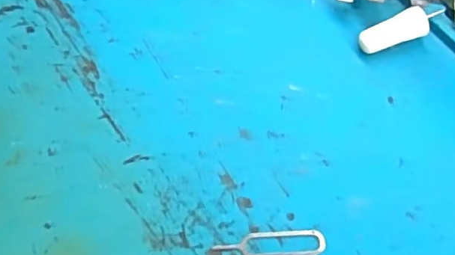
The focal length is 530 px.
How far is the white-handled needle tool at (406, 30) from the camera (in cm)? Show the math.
Edges: (357, 41), (444, 12)
Real size across the view: about 3.1 cm
Size in the image = sqrt((444 - 357)^2 + (41 - 12)^2) = 92 px
Depth = focal length * real size / size in the image = 530 * 3.1 / 92 = 17.9 cm
